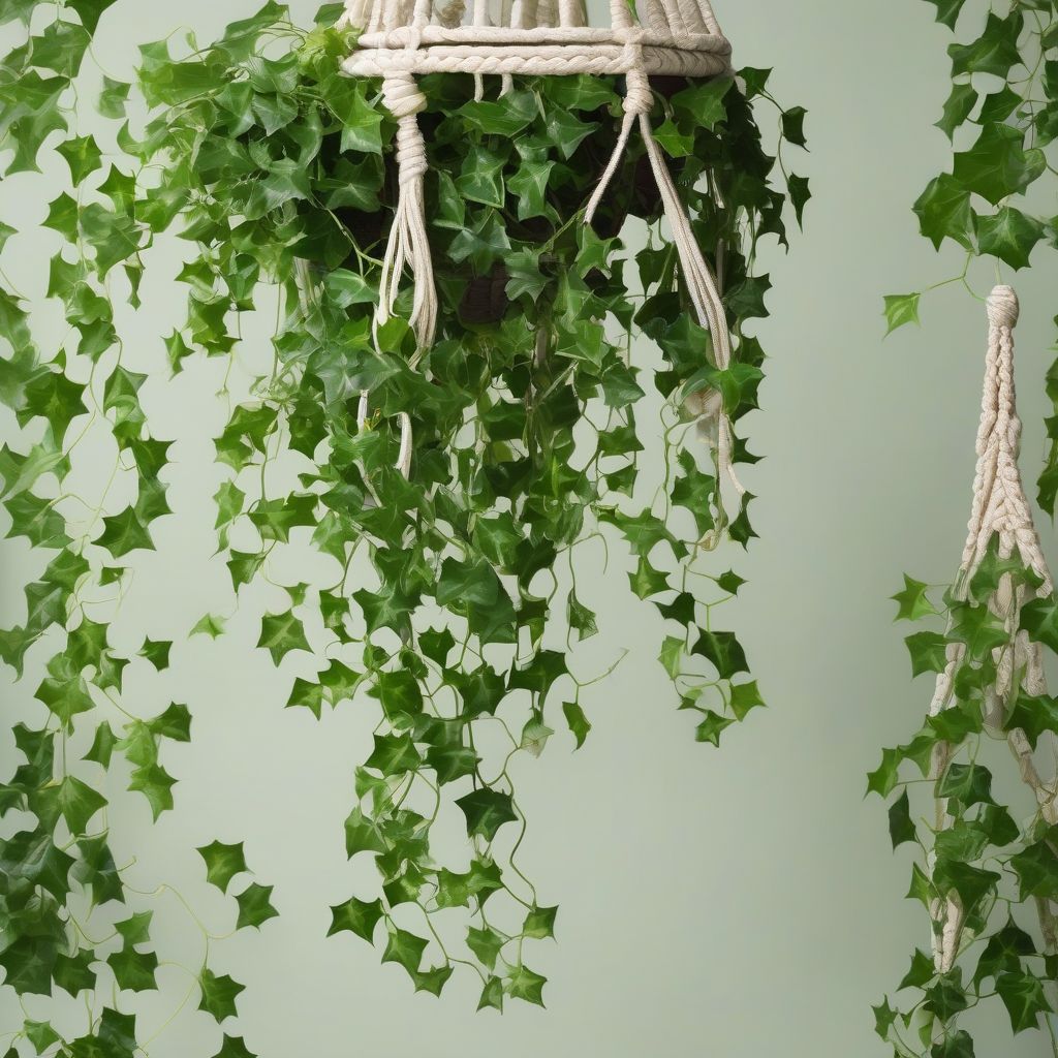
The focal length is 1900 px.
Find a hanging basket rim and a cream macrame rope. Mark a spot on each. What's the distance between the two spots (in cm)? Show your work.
Hanging basket rim: pixel (535, 54), depth ≈ 132.0 cm
Cream macrame rope: pixel (406, 235), depth ≈ 136.4 cm
Difference in the image plane ≈ 15.1 cm
Depth difference = 136.4 − 132.0 = 4.4 cm
Distance = √(difference in the image plane² + depth difference²) = √(15.1² + 4.4²) = 15.7 cm
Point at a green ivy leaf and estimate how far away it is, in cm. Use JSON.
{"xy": [998, 164], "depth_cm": 131.0}
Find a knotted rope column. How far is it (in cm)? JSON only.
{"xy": [686, 257], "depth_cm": 139.4}
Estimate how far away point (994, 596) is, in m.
1.51
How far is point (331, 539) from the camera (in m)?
1.47
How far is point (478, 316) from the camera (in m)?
1.56
